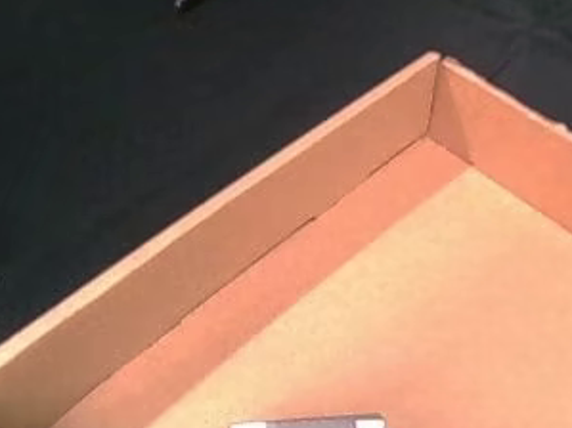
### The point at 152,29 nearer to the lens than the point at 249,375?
no

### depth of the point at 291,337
about 24.9 cm

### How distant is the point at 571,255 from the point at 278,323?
about 11.1 cm

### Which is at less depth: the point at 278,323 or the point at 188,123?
the point at 278,323

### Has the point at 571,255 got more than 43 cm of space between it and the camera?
no

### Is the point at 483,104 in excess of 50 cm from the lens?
no

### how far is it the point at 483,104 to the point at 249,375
about 13.1 cm

